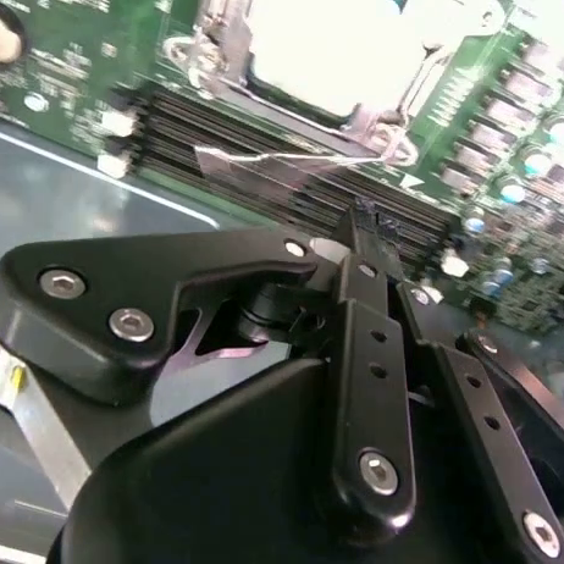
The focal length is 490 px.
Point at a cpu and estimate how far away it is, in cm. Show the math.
Pixel: (309, 33)
Edges: (252, 47), (420, 47)
Span in the image = 420 - 252 = 168 px
Actual span ≈ 5.7 cm
Depth = focal length × actual span / span in the image = 490 × 5.7 / 168 = 16.6 cm
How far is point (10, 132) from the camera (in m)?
0.206
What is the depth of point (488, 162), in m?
0.190
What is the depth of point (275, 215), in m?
0.221
